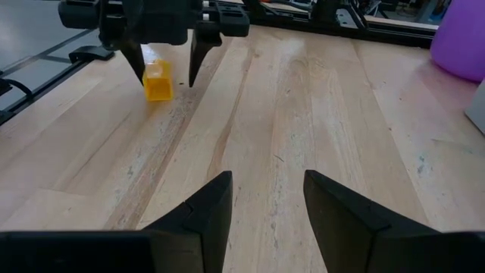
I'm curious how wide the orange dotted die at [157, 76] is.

3.2 centimetres.

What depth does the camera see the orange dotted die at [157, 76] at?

28.6 centimetres.

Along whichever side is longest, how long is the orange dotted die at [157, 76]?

5.0 centimetres.

